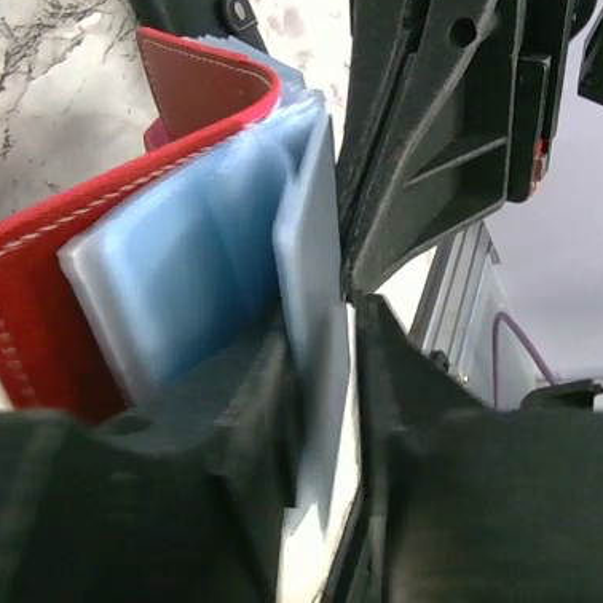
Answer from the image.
Input: What's the camera's distance to the red card holder at [15, 295] (inches)?
Output: 4 inches
Input: The red card holder at [15, 295] right of the gripper? (yes/no)
Output: No
